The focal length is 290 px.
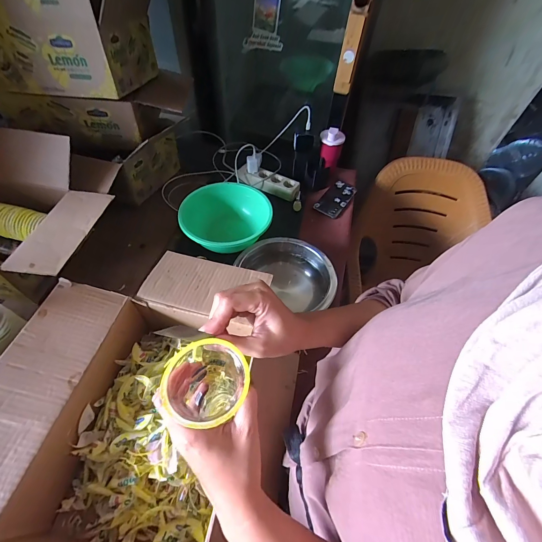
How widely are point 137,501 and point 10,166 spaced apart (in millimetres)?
754

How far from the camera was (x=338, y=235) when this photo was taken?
839 millimetres

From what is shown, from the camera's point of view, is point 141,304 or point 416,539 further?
point 141,304

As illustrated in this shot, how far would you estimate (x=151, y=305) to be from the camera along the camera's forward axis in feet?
1.71

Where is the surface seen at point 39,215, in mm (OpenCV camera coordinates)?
(-520, -125, 655)

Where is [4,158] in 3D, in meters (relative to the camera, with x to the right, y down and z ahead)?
(-0.622, -0.262, 0.681)

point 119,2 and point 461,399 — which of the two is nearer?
point 461,399

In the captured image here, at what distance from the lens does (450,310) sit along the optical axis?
226 millimetres

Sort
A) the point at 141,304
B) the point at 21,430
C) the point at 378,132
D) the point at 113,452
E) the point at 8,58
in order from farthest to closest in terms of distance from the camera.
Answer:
the point at 378,132
the point at 8,58
the point at 141,304
the point at 113,452
the point at 21,430

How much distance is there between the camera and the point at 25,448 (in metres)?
0.37

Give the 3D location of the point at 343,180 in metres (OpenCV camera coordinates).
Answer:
(0.239, -0.298, 0.965)

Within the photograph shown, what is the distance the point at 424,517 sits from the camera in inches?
6.74

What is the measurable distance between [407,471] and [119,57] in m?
0.87

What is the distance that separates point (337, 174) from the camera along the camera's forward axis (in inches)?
37.72

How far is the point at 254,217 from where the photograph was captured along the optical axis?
2.614 ft

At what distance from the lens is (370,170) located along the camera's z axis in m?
1.46

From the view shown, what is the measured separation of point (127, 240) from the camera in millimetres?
756

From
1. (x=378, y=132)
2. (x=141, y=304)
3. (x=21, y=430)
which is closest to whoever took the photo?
(x=21, y=430)

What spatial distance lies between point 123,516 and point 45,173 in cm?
69.8

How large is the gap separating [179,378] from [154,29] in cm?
113.4

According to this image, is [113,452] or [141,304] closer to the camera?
[113,452]

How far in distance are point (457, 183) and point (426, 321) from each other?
43.75 inches

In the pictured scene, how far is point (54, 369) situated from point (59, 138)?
0.51m
